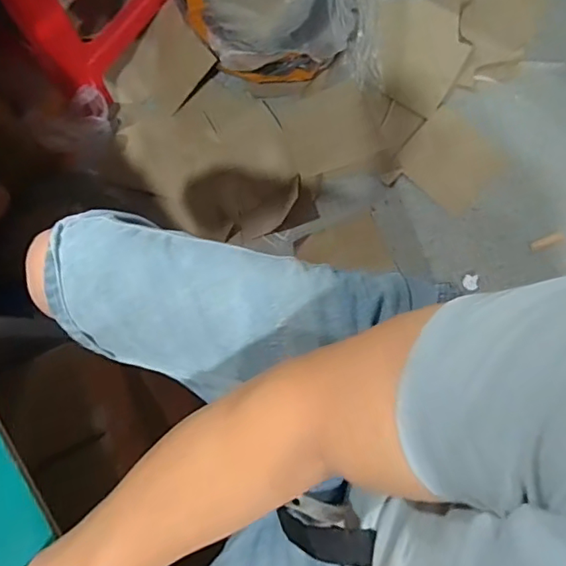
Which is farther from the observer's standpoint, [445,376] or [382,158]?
[382,158]

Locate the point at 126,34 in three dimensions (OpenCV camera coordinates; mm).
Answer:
(-331, -528, 1026)

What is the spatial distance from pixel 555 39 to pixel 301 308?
1.133m

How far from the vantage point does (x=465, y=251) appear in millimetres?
1149

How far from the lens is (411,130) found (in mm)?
1166

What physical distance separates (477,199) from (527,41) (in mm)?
415

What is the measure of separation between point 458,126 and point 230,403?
3.396ft

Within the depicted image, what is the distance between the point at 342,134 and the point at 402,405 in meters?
0.972

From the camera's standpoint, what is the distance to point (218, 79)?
3.738ft

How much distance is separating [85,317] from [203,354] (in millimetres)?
116

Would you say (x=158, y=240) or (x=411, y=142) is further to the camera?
(x=411, y=142)

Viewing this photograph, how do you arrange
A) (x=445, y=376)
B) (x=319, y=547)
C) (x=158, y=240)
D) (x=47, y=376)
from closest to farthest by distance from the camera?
(x=445, y=376)
(x=319, y=547)
(x=158, y=240)
(x=47, y=376)

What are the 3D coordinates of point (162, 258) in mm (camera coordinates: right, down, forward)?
(-112, -24, 469)

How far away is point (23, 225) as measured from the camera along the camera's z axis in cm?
100.4

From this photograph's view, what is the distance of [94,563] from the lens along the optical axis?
1.184 ft

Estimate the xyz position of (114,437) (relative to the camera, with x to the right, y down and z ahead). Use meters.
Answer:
(-0.210, 0.189, 0.655)

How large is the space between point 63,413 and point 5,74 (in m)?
0.753

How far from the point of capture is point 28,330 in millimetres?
597

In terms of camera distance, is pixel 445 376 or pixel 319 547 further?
pixel 319 547

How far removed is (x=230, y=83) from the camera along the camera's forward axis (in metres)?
1.133

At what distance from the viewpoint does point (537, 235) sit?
1.174 meters

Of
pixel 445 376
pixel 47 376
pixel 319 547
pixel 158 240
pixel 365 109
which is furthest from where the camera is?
pixel 365 109

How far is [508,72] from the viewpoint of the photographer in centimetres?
119.6
